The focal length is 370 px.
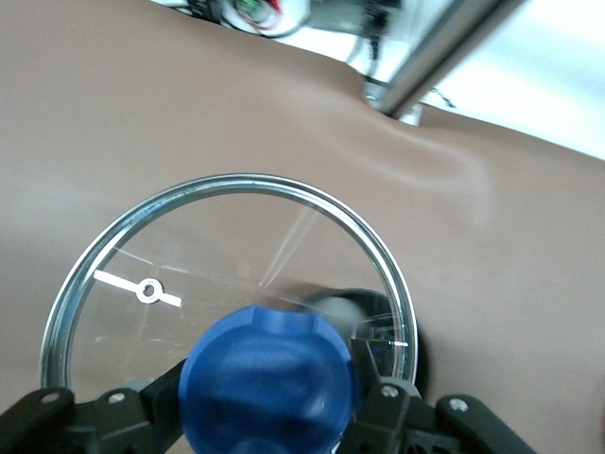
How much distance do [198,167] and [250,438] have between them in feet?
1.241

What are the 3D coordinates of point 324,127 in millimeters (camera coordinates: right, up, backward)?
(25, 136, -479)

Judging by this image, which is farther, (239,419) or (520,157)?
(520,157)

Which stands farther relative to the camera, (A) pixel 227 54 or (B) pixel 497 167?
(B) pixel 497 167

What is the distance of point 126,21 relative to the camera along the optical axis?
0.451 meters

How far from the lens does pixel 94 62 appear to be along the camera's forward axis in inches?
17.27

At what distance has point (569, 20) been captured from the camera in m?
0.516

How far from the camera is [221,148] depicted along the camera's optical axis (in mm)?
453

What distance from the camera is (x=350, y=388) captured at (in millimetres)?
122

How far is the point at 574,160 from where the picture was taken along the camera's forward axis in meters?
0.540

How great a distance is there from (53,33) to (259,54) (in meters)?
0.245

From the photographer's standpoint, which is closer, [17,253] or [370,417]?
[370,417]

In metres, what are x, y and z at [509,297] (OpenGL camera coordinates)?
(0.280, -0.091, -0.498)

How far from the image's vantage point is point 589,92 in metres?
0.536

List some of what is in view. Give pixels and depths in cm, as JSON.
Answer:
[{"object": "lid", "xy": [237, 254], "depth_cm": 43.3}]

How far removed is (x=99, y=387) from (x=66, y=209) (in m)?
0.200

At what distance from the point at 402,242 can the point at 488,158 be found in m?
0.181

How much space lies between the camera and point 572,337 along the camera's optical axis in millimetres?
507
